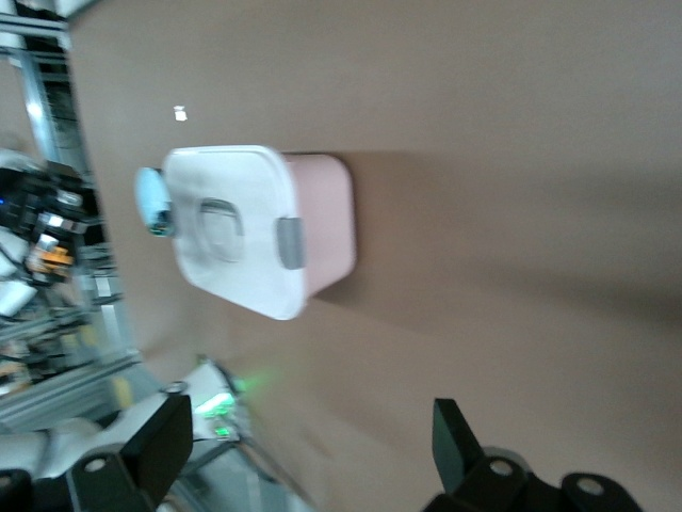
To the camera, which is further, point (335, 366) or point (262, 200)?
point (335, 366)

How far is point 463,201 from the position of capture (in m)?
0.505

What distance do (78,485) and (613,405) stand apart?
508mm

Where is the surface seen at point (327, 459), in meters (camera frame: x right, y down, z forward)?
(-0.034, 0.424, 0.863)

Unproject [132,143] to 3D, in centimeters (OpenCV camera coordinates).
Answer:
(-58.3, -31.6, 113.2)

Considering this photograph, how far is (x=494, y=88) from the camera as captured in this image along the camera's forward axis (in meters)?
0.446

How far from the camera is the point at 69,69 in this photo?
4.355ft

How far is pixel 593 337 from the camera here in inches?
17.37

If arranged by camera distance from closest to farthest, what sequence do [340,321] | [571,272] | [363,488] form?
[571,272] < [340,321] < [363,488]

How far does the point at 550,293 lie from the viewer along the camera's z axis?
0.461m

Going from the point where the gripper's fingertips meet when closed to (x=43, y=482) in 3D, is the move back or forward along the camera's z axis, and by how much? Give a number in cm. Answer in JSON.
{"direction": "back", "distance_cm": 5.7}

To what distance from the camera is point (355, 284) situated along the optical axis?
2.204 feet

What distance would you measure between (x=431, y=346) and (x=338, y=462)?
40.1 centimetres

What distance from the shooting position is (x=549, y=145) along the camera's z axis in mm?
423

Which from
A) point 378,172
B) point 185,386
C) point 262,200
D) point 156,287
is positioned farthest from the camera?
point 156,287

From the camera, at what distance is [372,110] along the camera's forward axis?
1.843 feet

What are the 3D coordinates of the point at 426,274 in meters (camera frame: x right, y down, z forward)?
(0.115, 0.023, 0.571)

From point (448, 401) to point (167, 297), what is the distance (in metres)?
1.236

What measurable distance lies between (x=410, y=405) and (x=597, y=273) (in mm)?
355

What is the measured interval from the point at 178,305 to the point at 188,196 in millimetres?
625

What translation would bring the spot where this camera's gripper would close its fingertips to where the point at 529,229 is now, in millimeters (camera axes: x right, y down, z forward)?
(218, -91, 295)

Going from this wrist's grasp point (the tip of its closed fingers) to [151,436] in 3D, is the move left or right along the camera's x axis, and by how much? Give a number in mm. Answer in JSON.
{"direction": "left", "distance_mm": 46}

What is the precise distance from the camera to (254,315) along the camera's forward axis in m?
0.918

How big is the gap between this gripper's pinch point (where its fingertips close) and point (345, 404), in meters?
0.645

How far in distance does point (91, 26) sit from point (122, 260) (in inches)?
28.84

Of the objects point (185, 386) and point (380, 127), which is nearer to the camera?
point (380, 127)

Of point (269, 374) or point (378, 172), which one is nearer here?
point (378, 172)
